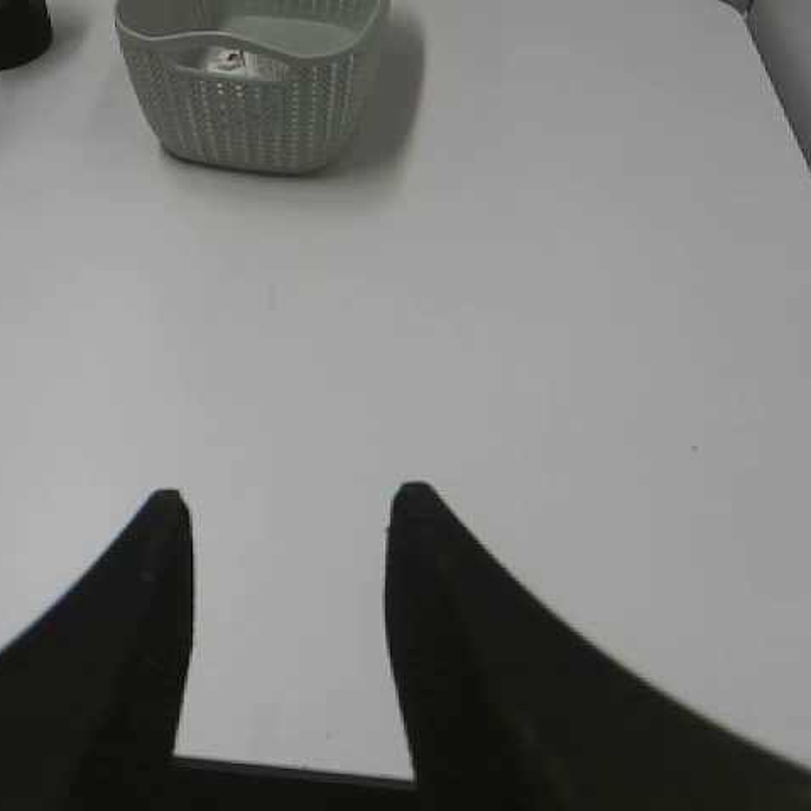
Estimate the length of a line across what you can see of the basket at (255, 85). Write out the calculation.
True span ~ 13.7 cm
Opposite edges: (134, 87), (370, 87)
Span in pixels = 370 - 134 = 236 px
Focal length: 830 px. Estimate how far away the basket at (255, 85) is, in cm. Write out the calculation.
Depth = focal length * true span / span in pixels = 830 * 13.7 / 236 = 48.2 cm
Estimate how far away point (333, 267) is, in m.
0.47
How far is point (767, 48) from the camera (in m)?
0.60
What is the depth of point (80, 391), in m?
0.41
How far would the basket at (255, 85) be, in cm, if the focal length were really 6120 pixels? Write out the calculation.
Depth = focal length * true span / span in pixels = 6120 * 13.7 / 236 = 355.3 cm
